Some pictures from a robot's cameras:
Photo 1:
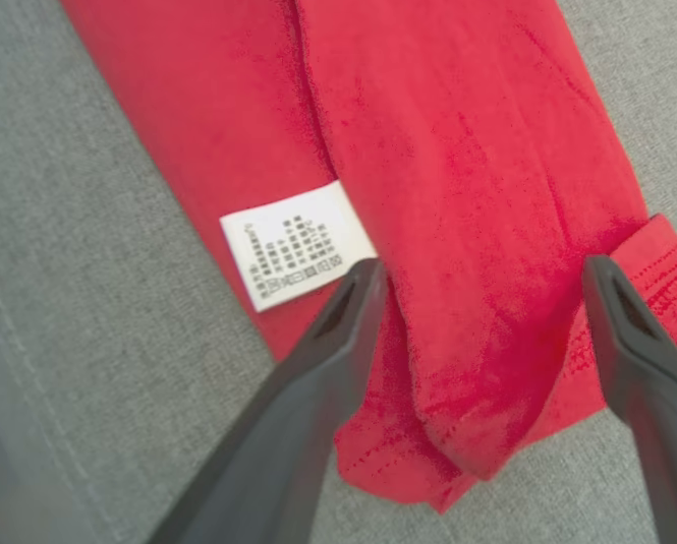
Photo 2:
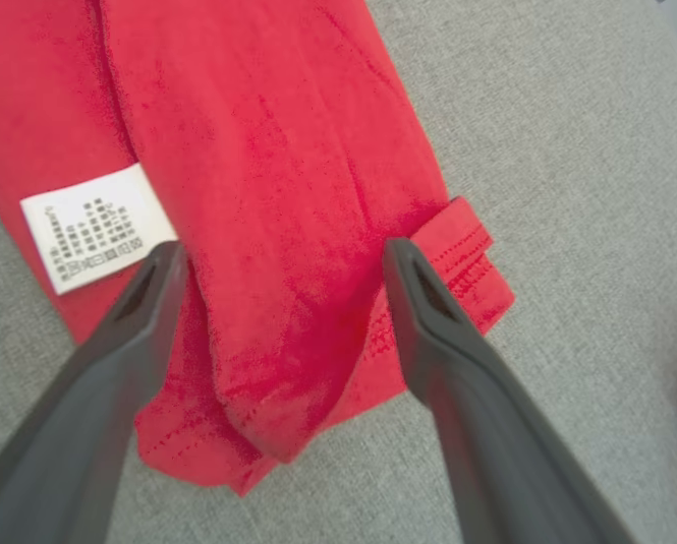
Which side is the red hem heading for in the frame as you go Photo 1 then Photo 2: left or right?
left
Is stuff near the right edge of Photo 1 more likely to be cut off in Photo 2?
no
